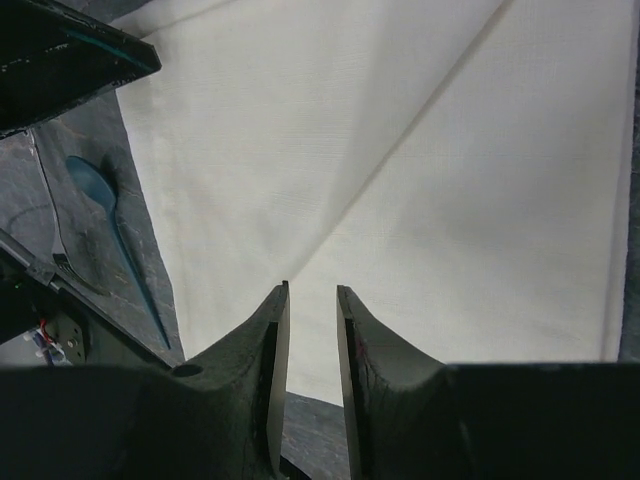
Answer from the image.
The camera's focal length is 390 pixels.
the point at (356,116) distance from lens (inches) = 6.9
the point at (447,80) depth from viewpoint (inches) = 5.9
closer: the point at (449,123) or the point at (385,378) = point at (385,378)
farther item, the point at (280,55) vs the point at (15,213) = point at (15,213)
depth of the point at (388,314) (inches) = 8.1
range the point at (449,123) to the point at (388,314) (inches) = 4.0
